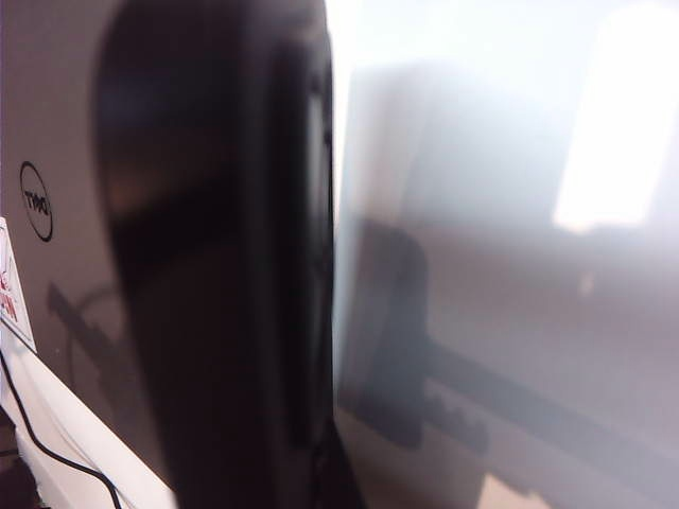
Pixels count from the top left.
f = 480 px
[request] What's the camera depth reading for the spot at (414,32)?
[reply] The camera depth at the spot at (414,32) is 105 millimetres.
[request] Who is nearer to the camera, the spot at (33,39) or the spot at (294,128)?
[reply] Looking at the spot at (33,39) and the spot at (294,128), what sits nearer the lens is the spot at (294,128).
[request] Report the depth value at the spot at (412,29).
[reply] The z-distance from the camera to the spot at (412,29) is 105 millimetres.
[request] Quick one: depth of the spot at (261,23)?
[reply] In camera coordinates, the spot at (261,23) has a depth of 120 millimetres.
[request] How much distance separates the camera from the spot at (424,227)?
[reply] From the lens, the spot at (424,227) is about 114 millimetres away.
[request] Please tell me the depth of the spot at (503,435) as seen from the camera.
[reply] The spot at (503,435) sits 112 millimetres from the camera.
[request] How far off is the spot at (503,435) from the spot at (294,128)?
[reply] The spot at (294,128) and the spot at (503,435) are 90 millimetres apart.
